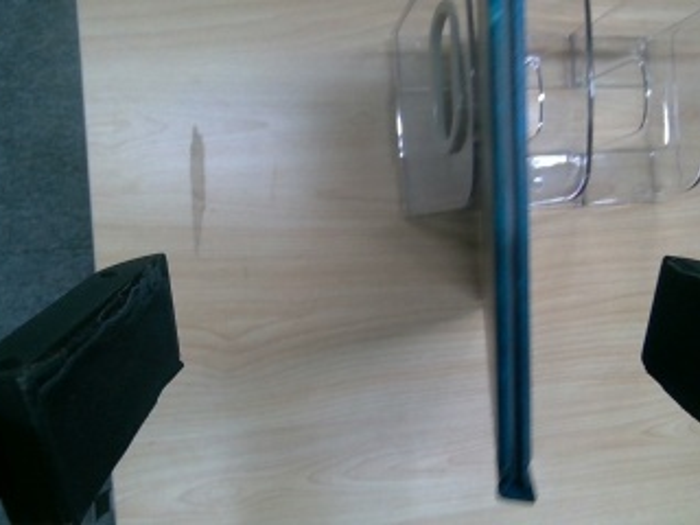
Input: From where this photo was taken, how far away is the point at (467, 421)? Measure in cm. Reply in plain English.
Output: I'd say 40 cm.
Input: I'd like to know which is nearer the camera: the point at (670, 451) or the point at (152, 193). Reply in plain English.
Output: Closer: the point at (152, 193)
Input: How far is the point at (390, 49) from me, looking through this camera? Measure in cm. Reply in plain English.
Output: I'd estimate 37 cm.
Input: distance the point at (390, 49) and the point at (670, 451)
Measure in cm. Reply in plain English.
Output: My estimate is 44 cm.
